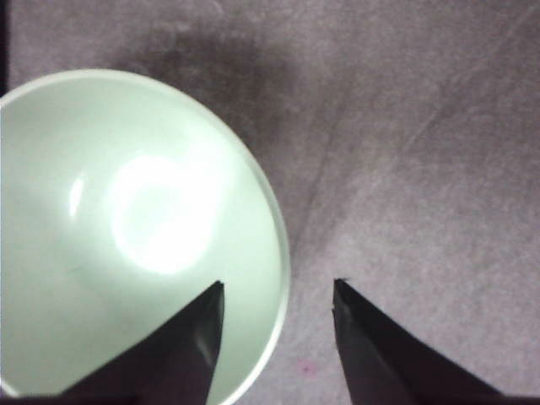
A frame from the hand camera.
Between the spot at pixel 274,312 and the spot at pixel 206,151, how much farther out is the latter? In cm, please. 3.6 centimeters
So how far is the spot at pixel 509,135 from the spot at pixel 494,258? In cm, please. 5.5 centimeters
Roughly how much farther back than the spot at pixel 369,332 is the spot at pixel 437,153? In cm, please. 7.9 centimeters
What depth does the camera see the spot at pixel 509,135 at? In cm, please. 16.4 centimeters
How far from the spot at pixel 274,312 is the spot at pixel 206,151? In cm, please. 7.8 centimeters
